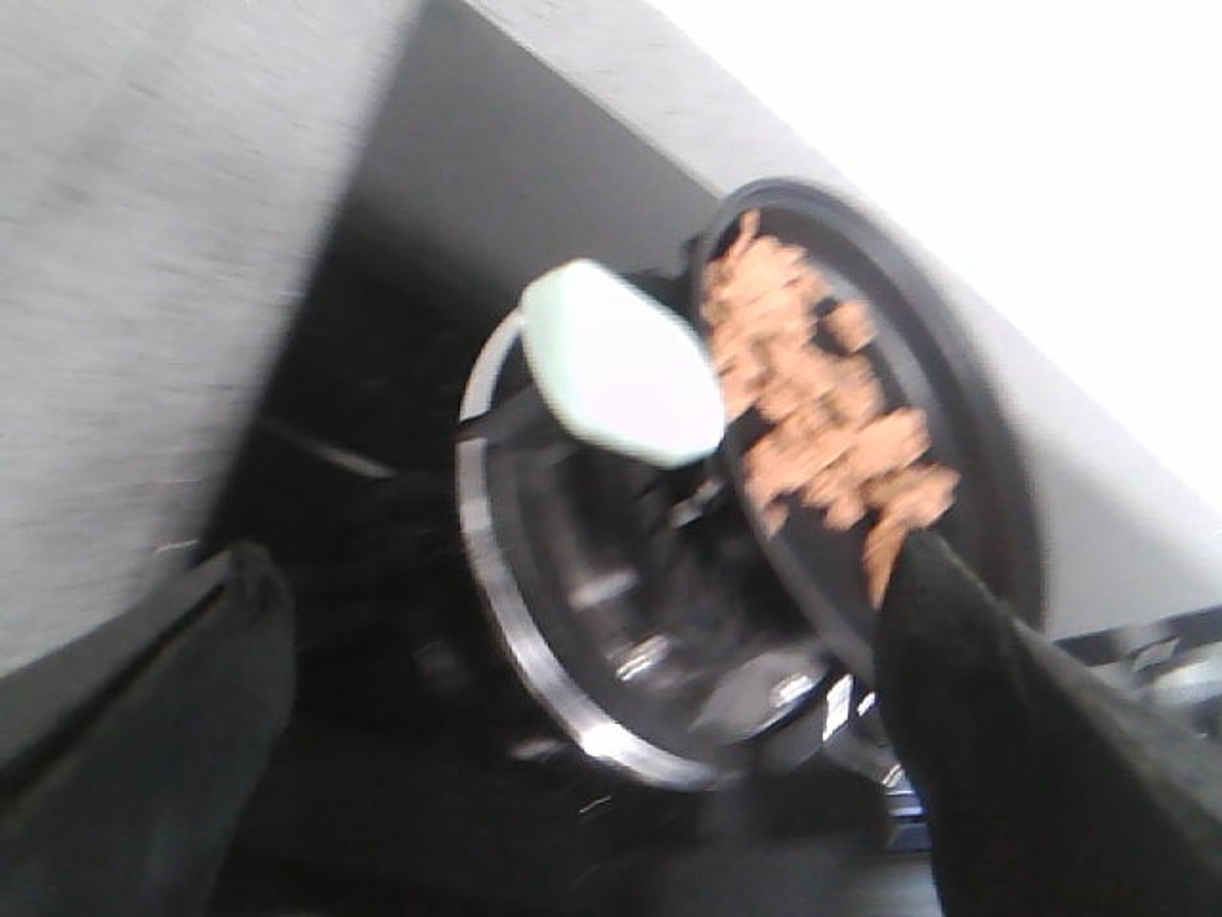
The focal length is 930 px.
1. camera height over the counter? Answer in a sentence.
The lens's height over the counter is 8.9 inches.
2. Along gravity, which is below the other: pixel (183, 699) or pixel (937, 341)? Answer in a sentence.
Of pixel (183, 699) and pixel (937, 341), pixel (937, 341) is lower.
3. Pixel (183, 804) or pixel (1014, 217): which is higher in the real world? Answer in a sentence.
Of pixel (183, 804) and pixel (1014, 217), pixel (183, 804) is higher.
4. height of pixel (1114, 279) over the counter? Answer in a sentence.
Relative to the counter, the height of pixel (1114, 279) is 2.7 inches.
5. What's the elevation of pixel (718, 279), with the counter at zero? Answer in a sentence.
Measured up from the counter, pixel (718, 279) is at 3.1 inches.
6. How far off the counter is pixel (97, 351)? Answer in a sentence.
Relative to the counter, the height of pixel (97, 351) is 0.0 inches.
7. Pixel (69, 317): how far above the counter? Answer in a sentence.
Pixel (69, 317) is 0.0 inches above the counter.
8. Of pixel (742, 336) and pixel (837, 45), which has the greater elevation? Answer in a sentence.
Of pixel (742, 336) and pixel (837, 45), pixel (742, 336) is higher.
